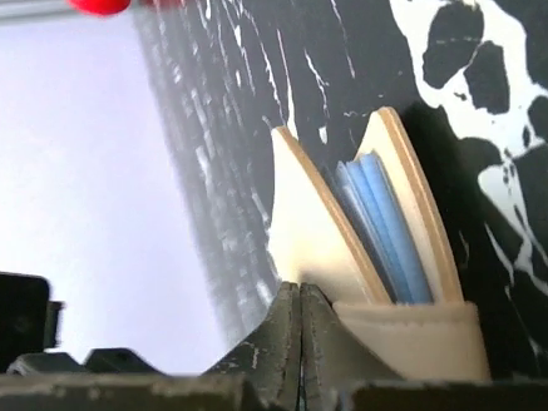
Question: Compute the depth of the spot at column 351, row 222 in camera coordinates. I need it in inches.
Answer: 4.1

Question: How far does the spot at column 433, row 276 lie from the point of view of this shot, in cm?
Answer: 8.5

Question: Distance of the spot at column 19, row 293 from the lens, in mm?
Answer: 218

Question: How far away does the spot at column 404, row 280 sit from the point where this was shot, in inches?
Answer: 3.6

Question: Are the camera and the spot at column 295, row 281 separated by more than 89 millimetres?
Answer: yes

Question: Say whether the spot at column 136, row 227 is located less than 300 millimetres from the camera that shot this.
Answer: no

